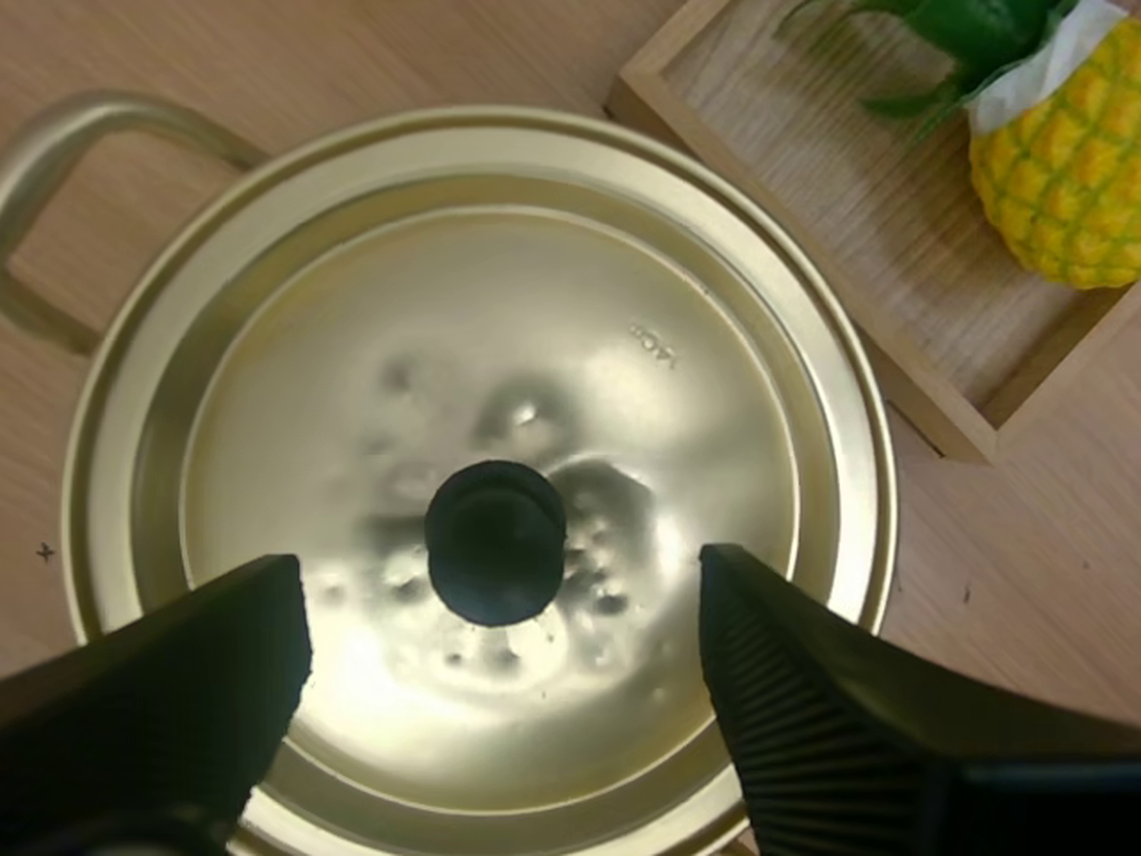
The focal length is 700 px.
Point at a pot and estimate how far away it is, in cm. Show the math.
Location: (421, 295)
Opposite edges: (66, 474), (894, 474)
Size in the image = 894 - 66 = 828 px
Physical size ~ 16.7 cm
Depth = focal length * physical size / size in the image = 700 * 16.7 / 828 = 14.1 cm
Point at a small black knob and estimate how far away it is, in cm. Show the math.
Location: (496, 518)
Opposite edges: (426, 543), (562, 543)
Size in the image = 562 - 426 = 136 px
Physical size ~ 2.4 cm
Depth = focal length * physical size / size in the image = 700 * 2.4 / 136 = 12.4 cm
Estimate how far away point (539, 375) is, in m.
0.14
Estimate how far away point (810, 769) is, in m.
0.07
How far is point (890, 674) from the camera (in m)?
0.07
